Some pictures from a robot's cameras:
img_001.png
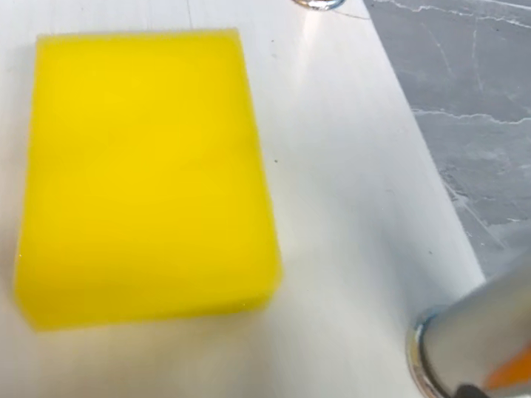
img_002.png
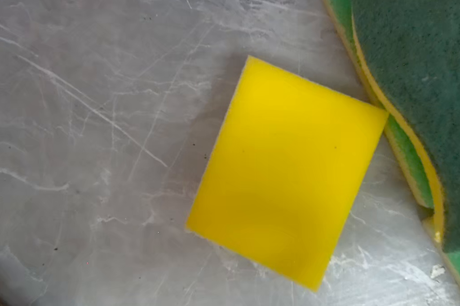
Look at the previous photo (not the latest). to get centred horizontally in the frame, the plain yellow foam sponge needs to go right.
